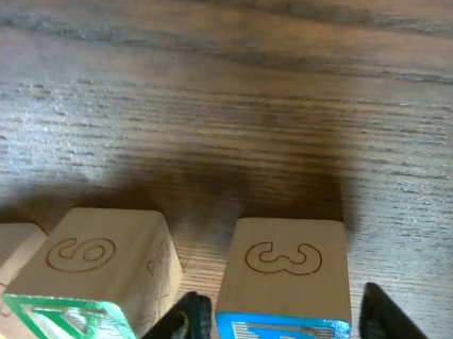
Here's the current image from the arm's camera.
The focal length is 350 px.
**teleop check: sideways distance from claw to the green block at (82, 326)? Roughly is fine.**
Close to 5 centimeters left.

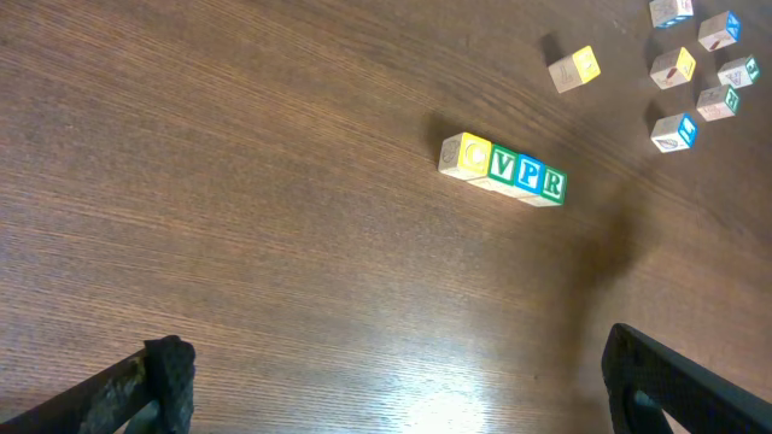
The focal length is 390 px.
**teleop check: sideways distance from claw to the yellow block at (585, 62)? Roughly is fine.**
Close to 20 centimeters right.

